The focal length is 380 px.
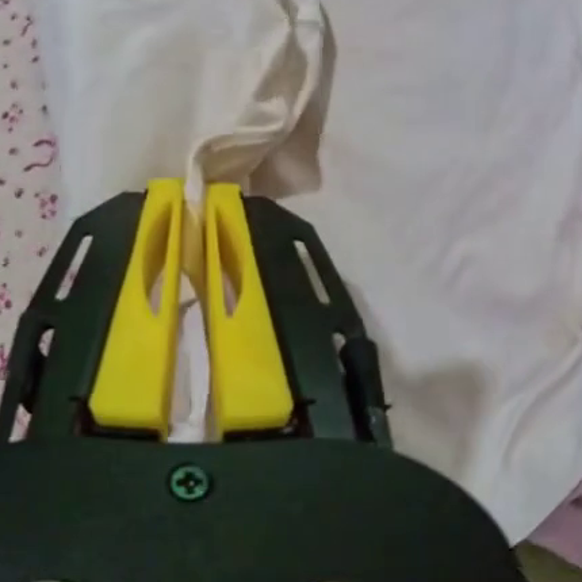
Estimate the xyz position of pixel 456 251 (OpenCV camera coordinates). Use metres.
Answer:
(0.101, -0.020, 0.226)

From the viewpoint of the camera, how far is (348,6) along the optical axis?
0.21m

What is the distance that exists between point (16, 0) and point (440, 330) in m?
0.38

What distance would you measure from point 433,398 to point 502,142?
0.541 feet

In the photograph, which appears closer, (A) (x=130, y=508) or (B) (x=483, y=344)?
(A) (x=130, y=508)

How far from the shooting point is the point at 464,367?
0.23 meters

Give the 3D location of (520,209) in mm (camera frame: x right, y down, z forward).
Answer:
(154, -43, 231)

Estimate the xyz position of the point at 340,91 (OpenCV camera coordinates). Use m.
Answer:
(0.035, -0.117, 0.210)

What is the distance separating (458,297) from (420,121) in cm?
10.8

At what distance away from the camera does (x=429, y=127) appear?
0.718 ft

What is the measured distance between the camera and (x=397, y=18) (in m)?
0.21

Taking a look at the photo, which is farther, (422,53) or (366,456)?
(422,53)

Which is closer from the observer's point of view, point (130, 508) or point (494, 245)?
point (130, 508)

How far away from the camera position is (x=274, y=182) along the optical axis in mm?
210

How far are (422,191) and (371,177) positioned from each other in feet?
0.11

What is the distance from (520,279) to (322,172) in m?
0.15

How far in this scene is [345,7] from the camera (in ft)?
0.68

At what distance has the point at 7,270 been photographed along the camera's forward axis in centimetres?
19.5

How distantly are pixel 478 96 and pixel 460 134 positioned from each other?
0.03 metres

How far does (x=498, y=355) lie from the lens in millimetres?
236

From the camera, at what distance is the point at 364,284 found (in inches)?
8.70
